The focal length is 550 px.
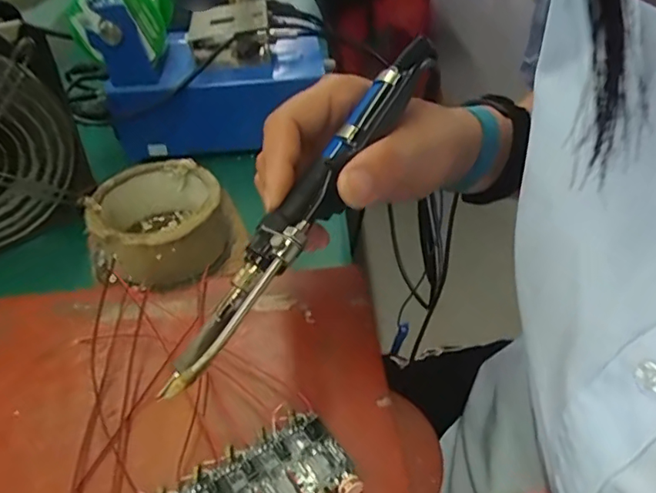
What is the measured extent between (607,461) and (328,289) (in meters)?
0.16

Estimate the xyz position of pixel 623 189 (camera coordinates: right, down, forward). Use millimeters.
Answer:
(123, -24, 228)

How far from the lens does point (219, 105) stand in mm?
491

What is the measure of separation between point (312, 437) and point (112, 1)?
13.71 inches

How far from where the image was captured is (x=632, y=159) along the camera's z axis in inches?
9.00

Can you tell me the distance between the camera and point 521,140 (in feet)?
1.19

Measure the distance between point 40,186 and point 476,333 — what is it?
0.46 m

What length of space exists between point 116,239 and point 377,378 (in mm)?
187

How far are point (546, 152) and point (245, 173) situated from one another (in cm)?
28.5

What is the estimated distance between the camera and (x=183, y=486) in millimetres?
230

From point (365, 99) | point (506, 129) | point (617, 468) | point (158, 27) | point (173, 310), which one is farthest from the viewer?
point (158, 27)

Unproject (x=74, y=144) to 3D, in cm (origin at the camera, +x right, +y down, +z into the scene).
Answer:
(-18.6, -7.5, 40.3)

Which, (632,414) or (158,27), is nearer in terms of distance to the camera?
(632,414)

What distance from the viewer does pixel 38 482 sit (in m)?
0.23

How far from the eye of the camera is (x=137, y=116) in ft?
1.41

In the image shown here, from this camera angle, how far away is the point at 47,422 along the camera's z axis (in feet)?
0.84

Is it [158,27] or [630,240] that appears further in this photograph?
[158,27]

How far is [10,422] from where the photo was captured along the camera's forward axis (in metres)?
0.26

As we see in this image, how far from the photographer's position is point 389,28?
1.47 m

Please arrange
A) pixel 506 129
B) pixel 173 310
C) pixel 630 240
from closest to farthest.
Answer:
pixel 630 240
pixel 173 310
pixel 506 129

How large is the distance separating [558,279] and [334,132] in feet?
0.41

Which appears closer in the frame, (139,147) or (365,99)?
(365,99)

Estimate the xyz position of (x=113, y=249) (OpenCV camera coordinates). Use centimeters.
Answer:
(-13.7, 0.2, 34.9)
